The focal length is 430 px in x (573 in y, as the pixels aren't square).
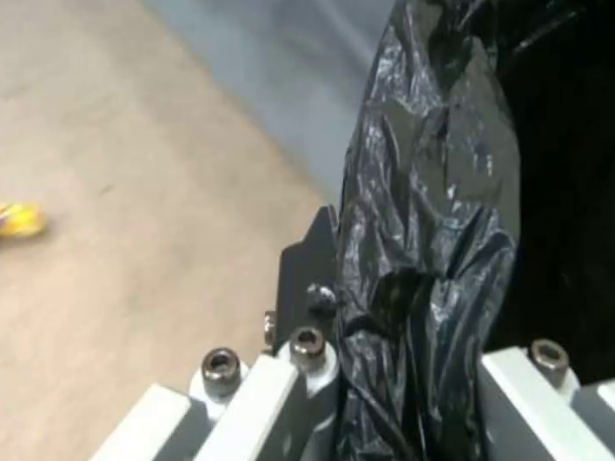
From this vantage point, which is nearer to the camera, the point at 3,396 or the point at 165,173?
the point at 3,396

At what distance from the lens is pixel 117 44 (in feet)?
2.702

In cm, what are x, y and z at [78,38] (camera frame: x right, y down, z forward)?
(-45.4, -28.6, 84.4)

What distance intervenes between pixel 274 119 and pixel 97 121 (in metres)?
0.342

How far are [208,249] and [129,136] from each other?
0.237m

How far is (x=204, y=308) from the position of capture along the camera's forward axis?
49.9 centimetres

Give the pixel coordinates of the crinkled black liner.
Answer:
[436,189]

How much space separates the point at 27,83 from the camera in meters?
0.761

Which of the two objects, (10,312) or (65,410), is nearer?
(65,410)

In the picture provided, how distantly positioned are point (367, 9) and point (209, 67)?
34.1 centimetres

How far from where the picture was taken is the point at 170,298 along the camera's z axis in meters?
0.507

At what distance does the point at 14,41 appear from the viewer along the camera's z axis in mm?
849

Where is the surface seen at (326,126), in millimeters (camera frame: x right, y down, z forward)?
(20, -84, 468)

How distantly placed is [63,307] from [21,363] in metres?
0.063

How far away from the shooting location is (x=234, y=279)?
52.1cm

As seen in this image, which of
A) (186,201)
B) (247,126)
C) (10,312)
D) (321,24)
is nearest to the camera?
(321,24)

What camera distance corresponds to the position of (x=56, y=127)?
692mm

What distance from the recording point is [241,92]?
1.932ft
